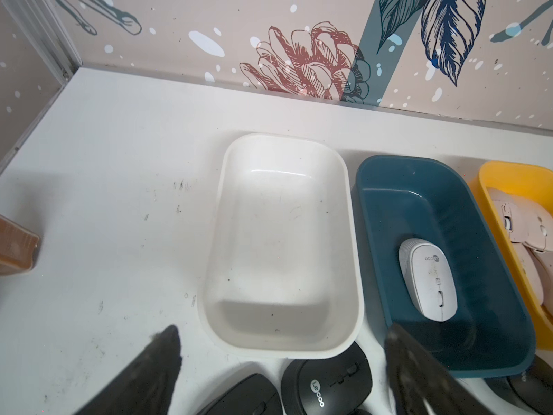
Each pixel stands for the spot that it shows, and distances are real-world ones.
Can you estimate how far the point at (229, 125) is from the point at (491, 157)?
51.1 cm.
Along the viewing direction, how far away is the point at (491, 157)?
44.8 cm.
How far into the scene is the point at (229, 125), counting from the camera?
40.8 cm.
Find the real distance, not the image one, between the point at (528, 103) and the point at (217, 122).
66.4 cm.
depth from camera for the point at (116, 71)
46.1 cm.
